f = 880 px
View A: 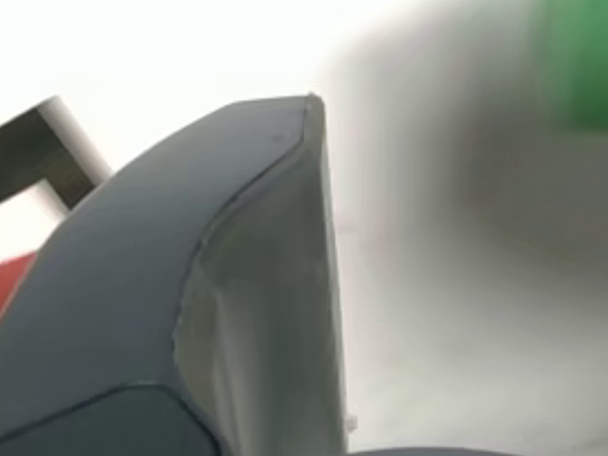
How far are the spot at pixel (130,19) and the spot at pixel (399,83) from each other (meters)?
0.068
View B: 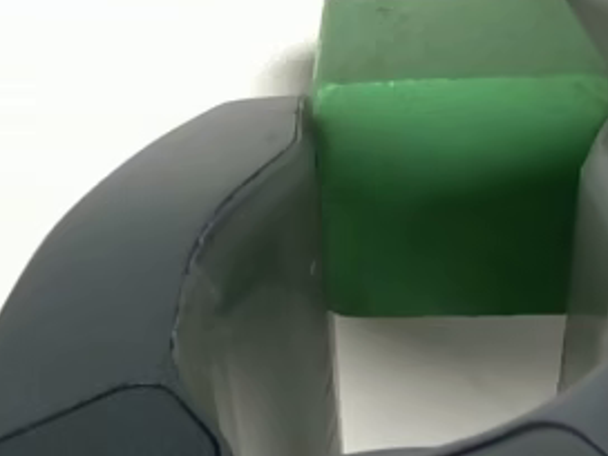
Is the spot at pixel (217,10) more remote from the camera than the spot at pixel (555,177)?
yes
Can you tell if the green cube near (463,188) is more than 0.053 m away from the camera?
yes
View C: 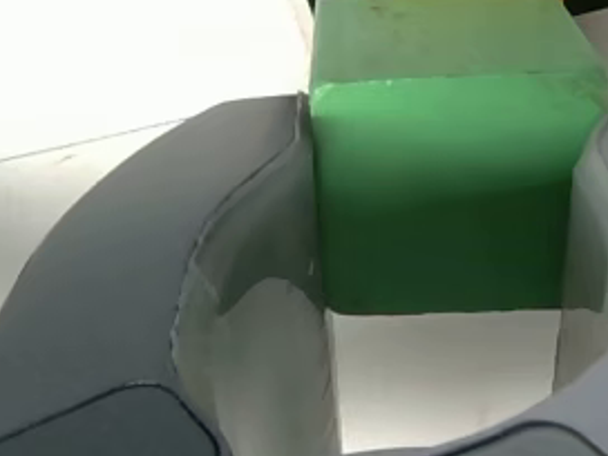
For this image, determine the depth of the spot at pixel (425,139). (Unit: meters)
0.110
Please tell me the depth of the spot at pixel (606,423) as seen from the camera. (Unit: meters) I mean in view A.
0.262
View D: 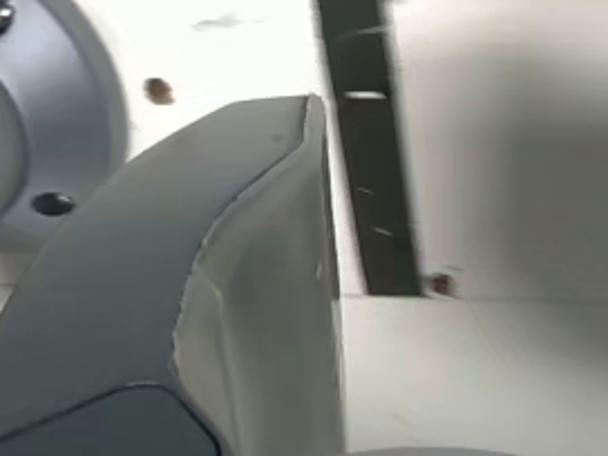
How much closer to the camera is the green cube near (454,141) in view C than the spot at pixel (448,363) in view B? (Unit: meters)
0.083
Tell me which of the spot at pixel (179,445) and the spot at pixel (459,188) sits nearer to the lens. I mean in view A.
spot at pixel (179,445)
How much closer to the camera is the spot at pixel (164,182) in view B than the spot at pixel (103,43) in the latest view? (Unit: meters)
0.154
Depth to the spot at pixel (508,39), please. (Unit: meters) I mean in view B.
0.119
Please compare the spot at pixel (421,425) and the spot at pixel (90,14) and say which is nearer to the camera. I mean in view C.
spot at pixel (90,14)
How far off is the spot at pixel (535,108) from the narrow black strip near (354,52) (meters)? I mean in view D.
0.051
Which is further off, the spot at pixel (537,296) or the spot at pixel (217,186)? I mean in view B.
spot at pixel (537,296)
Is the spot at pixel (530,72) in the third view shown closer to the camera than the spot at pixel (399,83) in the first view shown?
yes
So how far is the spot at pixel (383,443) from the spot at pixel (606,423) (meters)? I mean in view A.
0.067
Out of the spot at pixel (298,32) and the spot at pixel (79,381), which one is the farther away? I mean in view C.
spot at pixel (298,32)
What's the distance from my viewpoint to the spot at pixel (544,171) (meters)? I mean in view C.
0.110
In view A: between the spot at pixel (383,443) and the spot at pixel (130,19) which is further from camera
spot at pixel (383,443)
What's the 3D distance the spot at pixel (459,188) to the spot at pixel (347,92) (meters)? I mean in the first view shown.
0.039
